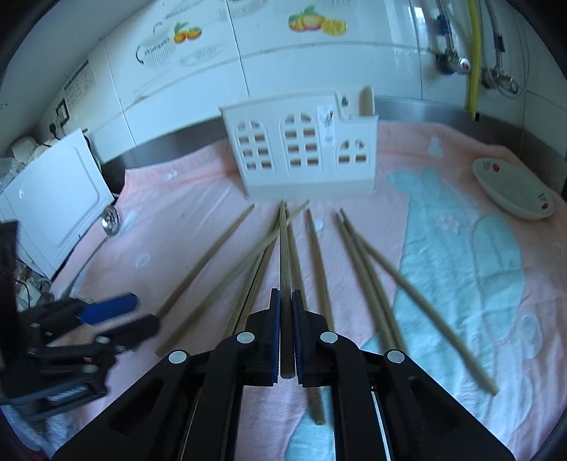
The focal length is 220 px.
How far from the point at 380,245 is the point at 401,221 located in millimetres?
52

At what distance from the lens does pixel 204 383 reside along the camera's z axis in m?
0.055

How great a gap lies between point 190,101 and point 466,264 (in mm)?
529

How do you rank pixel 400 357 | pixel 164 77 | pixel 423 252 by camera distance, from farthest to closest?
pixel 164 77
pixel 423 252
pixel 400 357

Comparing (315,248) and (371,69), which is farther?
(371,69)

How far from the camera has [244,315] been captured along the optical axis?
17.7cm

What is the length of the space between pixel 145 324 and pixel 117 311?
0.155 ft

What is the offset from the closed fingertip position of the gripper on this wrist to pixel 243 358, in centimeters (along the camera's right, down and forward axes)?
(-1.6, 0.7, -5.7)

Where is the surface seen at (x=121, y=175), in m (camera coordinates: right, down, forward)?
(-0.458, -0.187, 0.476)

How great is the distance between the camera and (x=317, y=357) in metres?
0.073

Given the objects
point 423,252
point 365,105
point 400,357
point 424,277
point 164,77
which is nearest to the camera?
point 400,357

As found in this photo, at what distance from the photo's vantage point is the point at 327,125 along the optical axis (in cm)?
22.2

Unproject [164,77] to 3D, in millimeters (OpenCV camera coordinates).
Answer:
(-248, -346, 310)

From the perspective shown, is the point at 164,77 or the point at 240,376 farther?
the point at 164,77

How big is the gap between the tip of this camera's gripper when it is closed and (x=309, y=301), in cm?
5.5

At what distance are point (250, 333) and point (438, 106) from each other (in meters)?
0.451

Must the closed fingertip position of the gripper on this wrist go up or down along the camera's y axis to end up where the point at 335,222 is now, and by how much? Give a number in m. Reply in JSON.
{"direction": "up", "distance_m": 0.058}

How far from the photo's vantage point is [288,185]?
0.287 metres

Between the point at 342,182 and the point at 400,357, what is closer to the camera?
the point at 400,357

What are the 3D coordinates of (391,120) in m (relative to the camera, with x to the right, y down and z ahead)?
(0.194, -0.216, 0.309)

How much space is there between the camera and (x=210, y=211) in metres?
0.313

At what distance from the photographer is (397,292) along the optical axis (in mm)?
167

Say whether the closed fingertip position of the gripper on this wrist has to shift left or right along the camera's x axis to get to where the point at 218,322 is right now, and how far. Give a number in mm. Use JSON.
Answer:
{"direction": "left", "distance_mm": 58}

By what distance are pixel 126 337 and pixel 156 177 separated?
17.49 inches

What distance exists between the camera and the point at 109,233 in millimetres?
340

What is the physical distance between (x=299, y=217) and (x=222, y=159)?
21.9 cm

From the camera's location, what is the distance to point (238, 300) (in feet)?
0.629
